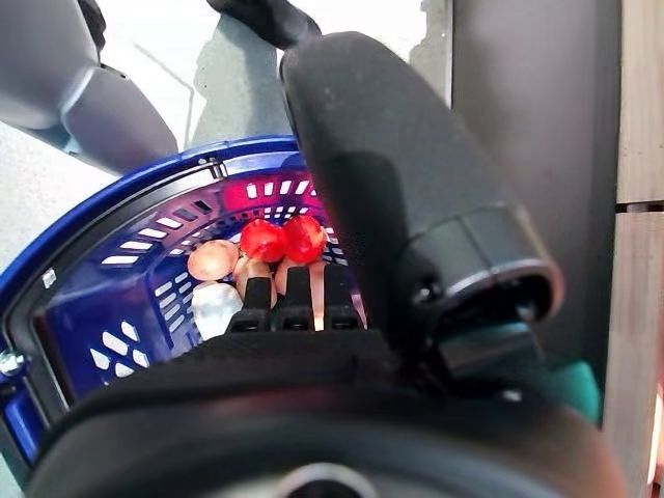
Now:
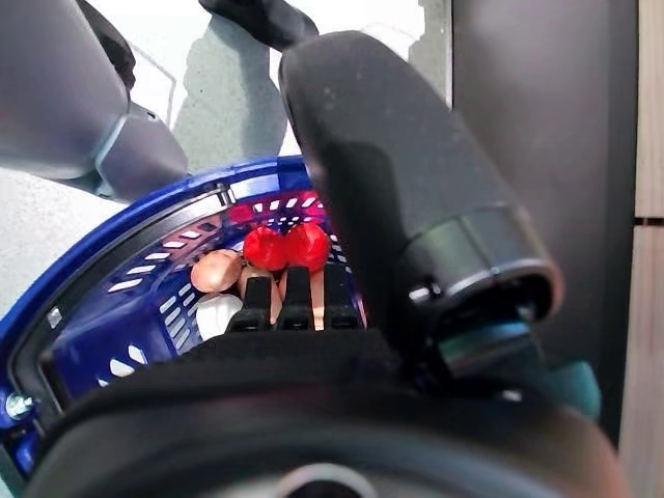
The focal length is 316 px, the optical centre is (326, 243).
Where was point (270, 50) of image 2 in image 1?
[273, 49]
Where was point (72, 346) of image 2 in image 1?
[65, 311]
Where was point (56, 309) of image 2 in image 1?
[50, 270]
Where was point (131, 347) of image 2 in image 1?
[124, 323]
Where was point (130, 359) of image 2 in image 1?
[122, 334]
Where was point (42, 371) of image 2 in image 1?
[34, 328]
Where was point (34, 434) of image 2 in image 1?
[24, 392]
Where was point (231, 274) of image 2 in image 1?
[228, 263]
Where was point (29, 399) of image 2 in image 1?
[21, 357]
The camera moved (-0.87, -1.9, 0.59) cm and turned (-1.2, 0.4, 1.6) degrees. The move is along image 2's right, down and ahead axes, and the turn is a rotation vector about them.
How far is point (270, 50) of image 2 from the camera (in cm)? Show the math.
In image 1: (273, 49)
Lens distortion: small
Corrected for the turn = (273, 49) rotated by (1.2, -0.4, -1.6) degrees = (264, 41)
Shift in y = 41 - 50 = -9 px, too small to triangulate
Depth by eye: about 53.5 cm
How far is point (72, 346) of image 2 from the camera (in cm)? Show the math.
In image 1: (65, 311)
Lens distortion: small
Corrected for the turn = (65, 311) rotated by (1.2, -0.4, -1.6) degrees = (64, 312)
Shift in y = 312 - 346 = -34 px
Pixels from centre = 312 - 243 = 69 px
Depth = (focal length * move down - pixels from centre * move ahead) / shift = (316 * (-1.9) - 69 * 0.59) / (-34) = (-600.4 - 40.71) / (-34) = -641.11 / (-34) = 18.9 cm
